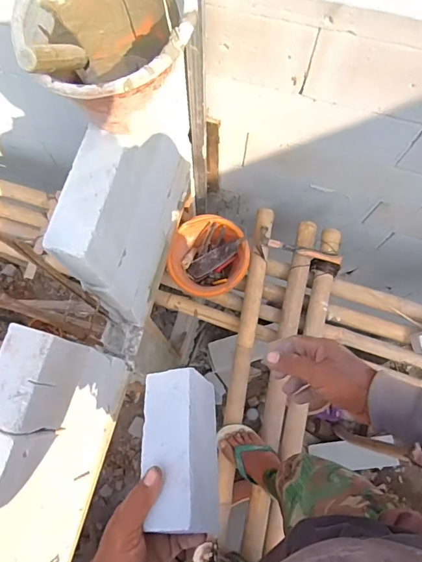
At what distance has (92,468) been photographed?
43.87 inches

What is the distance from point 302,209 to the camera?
1636mm

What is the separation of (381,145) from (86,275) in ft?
2.975

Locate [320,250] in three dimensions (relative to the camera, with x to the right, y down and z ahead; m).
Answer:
(0.377, -0.106, 1.464)

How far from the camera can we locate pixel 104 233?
73.6 cm

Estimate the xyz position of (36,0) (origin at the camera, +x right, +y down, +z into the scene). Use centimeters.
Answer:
(-25.1, -40.4, 61.3)

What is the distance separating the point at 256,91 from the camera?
1.112 m

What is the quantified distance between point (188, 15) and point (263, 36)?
413 mm

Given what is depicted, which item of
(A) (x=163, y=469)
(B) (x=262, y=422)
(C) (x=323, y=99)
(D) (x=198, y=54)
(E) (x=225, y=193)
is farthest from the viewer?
(E) (x=225, y=193)

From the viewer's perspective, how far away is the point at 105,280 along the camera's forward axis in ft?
2.710

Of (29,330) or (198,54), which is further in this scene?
(198,54)

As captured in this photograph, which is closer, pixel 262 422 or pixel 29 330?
pixel 29 330

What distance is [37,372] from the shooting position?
63.5 cm

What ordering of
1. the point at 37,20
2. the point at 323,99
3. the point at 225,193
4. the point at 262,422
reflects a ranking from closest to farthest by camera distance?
1. the point at 37,20
2. the point at 323,99
3. the point at 262,422
4. the point at 225,193

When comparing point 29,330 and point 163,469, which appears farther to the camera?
point 29,330

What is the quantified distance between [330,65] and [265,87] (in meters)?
0.185

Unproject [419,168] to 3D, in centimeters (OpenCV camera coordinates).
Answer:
(60.0, -32.5, 122.6)

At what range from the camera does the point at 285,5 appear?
839 millimetres

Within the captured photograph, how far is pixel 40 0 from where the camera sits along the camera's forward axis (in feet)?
2.022

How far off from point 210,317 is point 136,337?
34.9 cm

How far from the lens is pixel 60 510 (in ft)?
3.299

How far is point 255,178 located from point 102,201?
933 mm

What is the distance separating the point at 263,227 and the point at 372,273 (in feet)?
2.807
